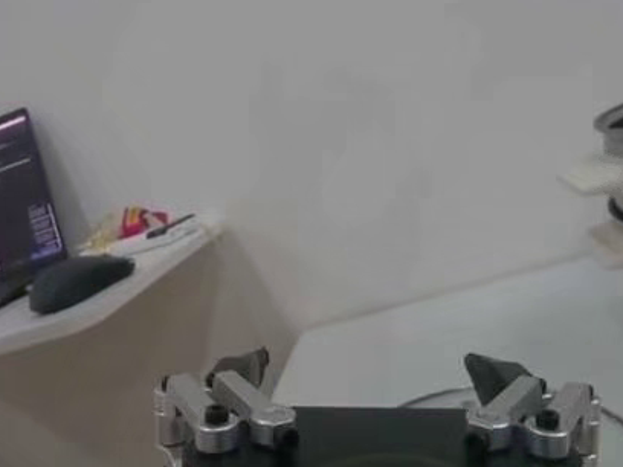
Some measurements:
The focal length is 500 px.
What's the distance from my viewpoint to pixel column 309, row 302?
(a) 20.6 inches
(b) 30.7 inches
(b) 30.7 inches
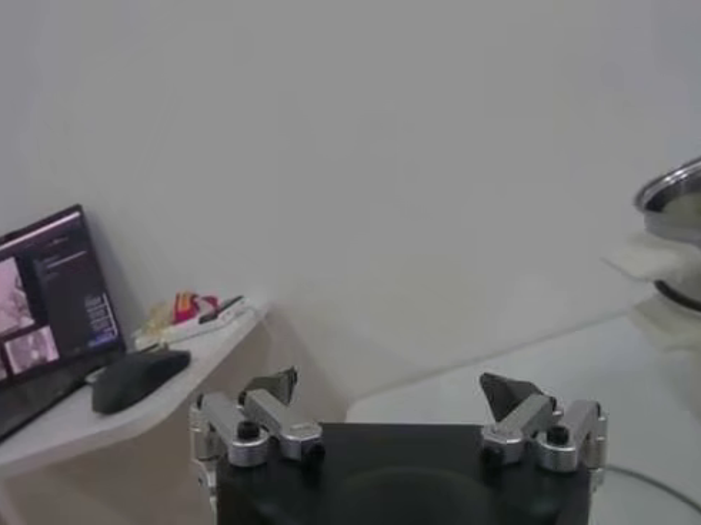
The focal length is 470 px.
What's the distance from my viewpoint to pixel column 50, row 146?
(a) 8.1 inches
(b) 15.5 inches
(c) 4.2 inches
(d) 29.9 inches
(d) 29.9 inches
